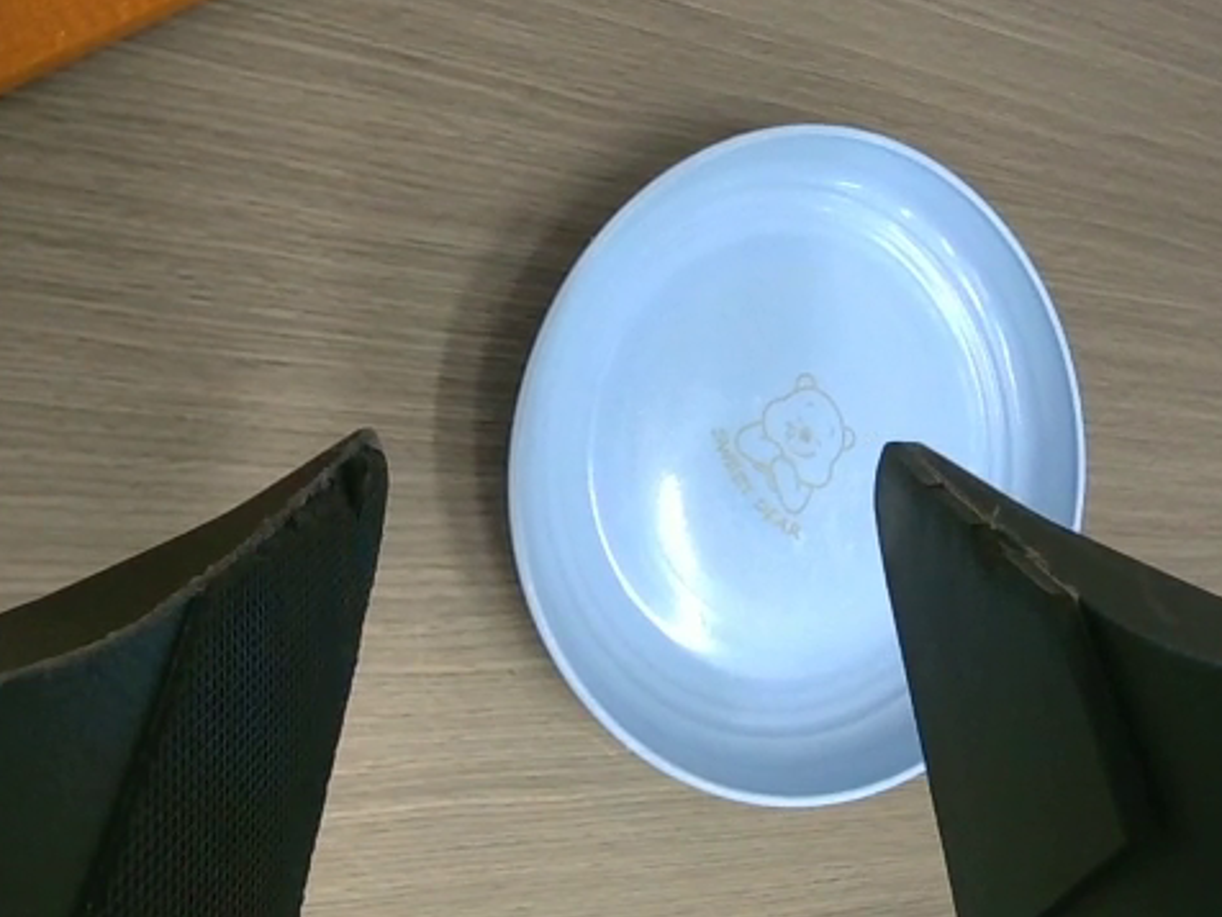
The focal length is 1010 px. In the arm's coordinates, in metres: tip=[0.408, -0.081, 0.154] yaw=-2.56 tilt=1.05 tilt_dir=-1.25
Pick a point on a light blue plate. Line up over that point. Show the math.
Light blue plate: at (802, 455)
Going straight down, the gripper lands at: (435, 456)
Offset right in the picture: about 0.113 m
Offset up in the picture: about 0.000 m
Picture right, in the arm's axes = (cos(yaw), sin(yaw)) = (cos(-2.56), sin(-2.56)) = (-0.836, -0.549)
Picture up, in the arm's axes = (-sin(yaw), cos(yaw)) = (0.549, -0.836)
Move = offset right * picture right + offset up * picture up = 0.113 * (-0.836, -0.549) + 0.000 * (0.549, -0.836) = (-0.094, -0.062) m
Target = tip + move = (0.408, -0.081) + (-0.094, -0.062) = (0.314, -0.143) m
Distance to move = sqrt((-0.094)^2 + (-0.062)^2) = 0.113 m
Lined up to begin with (within 0.02 m)? 0.113 >= 0.02, so no
